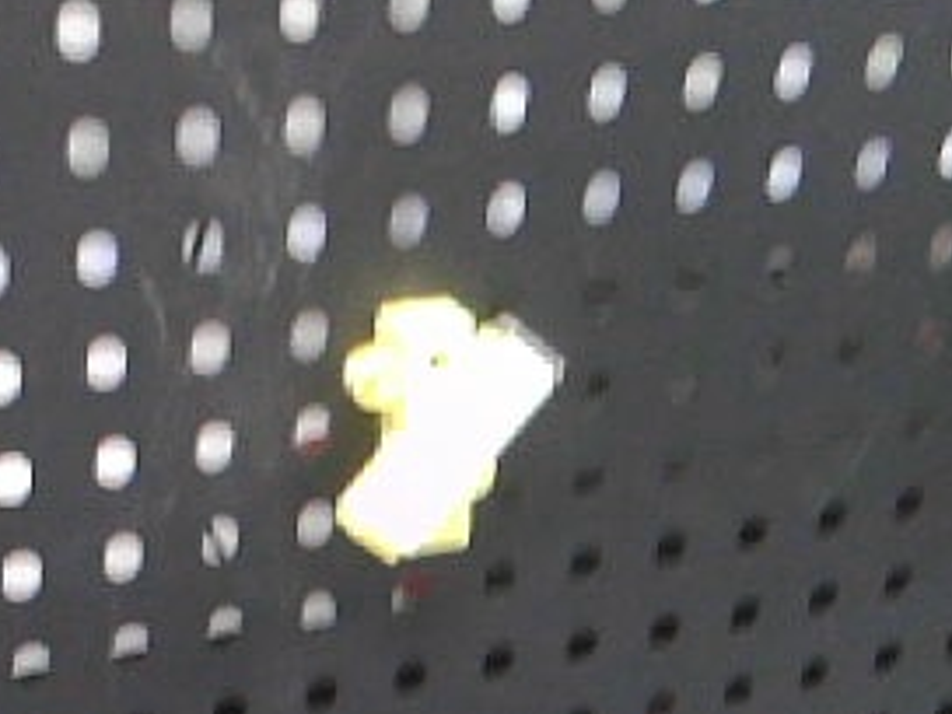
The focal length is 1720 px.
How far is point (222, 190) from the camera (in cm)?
24.9
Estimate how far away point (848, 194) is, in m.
0.282
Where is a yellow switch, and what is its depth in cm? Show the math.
Pixel: (453, 386)
Opposite edges: (357, 541), (479, 324)
Size in the image = √((479 - 357)² + (541 - 324)²) = 249 px
Real size ≈ 3.8 cm
Distance = focal length · real size / size in the image = 1720 · 3.8 / 249 = 26.2 cm
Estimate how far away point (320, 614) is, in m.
0.281
